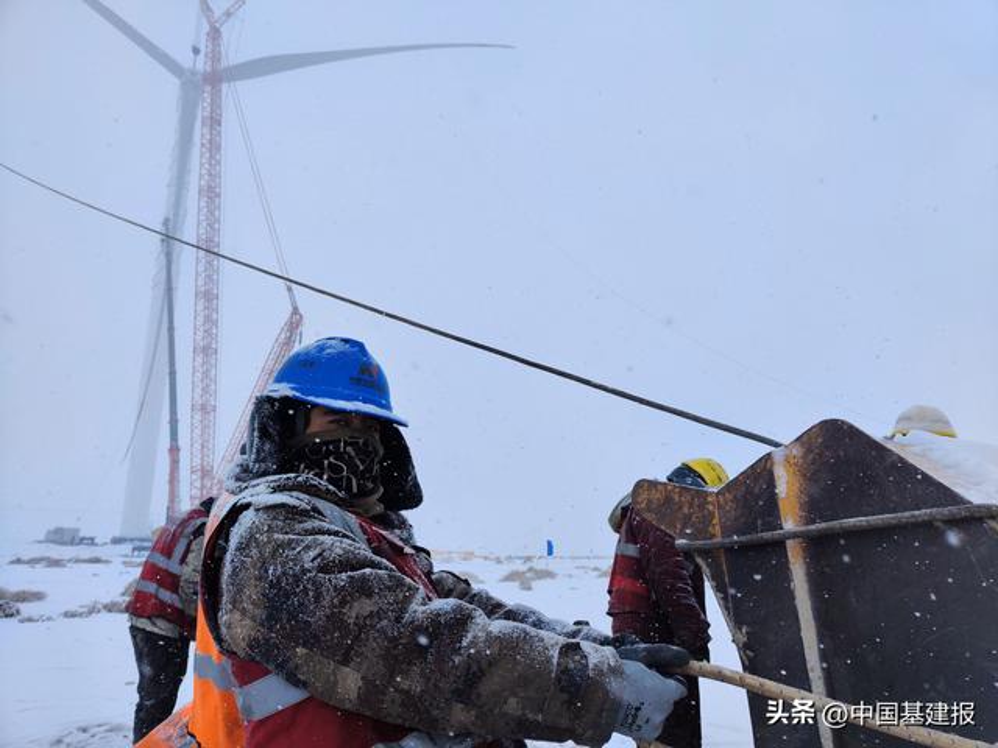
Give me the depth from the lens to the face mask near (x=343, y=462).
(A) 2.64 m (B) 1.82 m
B
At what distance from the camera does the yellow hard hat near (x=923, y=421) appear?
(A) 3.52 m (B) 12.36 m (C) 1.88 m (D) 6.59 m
A
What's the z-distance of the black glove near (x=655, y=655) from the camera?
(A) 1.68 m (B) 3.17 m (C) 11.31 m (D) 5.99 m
A
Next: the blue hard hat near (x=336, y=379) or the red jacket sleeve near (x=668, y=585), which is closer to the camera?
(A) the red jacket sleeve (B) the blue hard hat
B
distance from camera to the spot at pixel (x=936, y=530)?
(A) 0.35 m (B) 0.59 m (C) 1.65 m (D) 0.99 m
C
